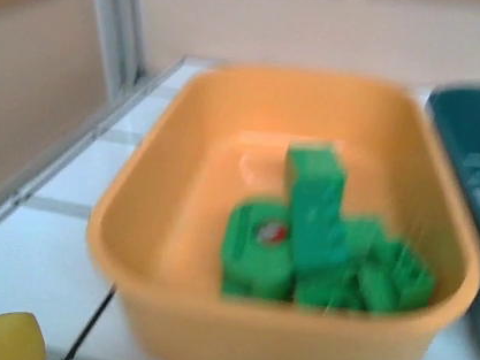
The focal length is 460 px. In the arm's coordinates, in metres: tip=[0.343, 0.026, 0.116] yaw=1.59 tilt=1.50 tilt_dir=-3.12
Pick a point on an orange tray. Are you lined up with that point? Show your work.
Orange tray: at (274, 349)
Where the gripper would land if lowered straight down: below the picture
Gap right in the picture ≈ 0.007 m
Gap up in the picture ≈ 0.051 m
Picture right, in the arm's axes = (cos(yaw), sin(yaw)) = (cos(1.59), sin(1.59)) = (-0.019, 1.000)
Picture up, in the arm's axes = (-sin(yaw), cos(yaw)) = (-1.000, -0.019)
Move = gap right × picture right + gap up × picture up = 0.007 × (-0.019, 1.000) + 0.051 × (-1.000, -0.019) = (-0.051, 0.006) m
New position = tip + move = (0.343, 0.026) + (-0.051, 0.006) = (0.292, 0.032) m
Distance to move = √((-0.051)² + 0.006²) = 0.051 m
Lined up (within 0.02 m)? 0.051 ≥ 0.02, so no
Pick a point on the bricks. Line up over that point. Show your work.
Bricks: at (314, 211)
Where the gripper would land if lowered straight down: below the picture
Gap right in the picture ≈ 0.030 m
Gap up in the picture ≈ 0.132 m
Picture right, in the arm's axes = (cos(yaw), sin(yaw)) = (cos(1.59), sin(1.59)) = (-0.019, 1.000)
Picture up, in the arm's axes = (-sin(yaw), cos(yaw)) = (-1.000, -0.019)
Move = gap right × picture right + gap up × picture up = 0.030 × (-0.019, 1.000) + 0.132 × (-1.000, -0.019) = (-0.133, 0.027) m
New position = tip + move = (0.343, 0.026) + (-0.133, 0.027) = (0.210, 0.053) m
Distance to move = √((-0.133)² + 0.027²) = 0.136 m
Lined up before the move (within 0.02 m)? 0.136 ≥ 0.02, so no
